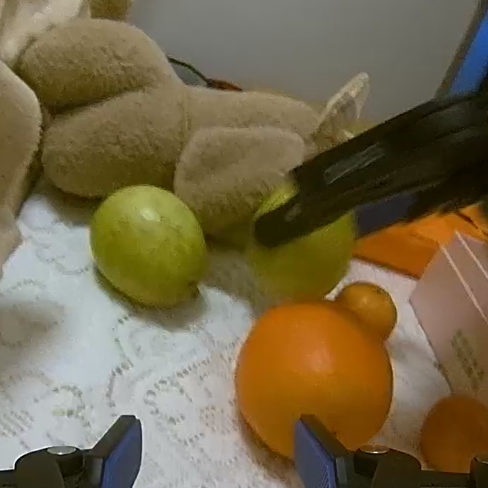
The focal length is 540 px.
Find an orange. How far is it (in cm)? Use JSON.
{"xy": [306, 359], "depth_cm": 20.1}
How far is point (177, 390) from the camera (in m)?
0.239
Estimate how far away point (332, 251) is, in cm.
24.2
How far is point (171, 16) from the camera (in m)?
1.612
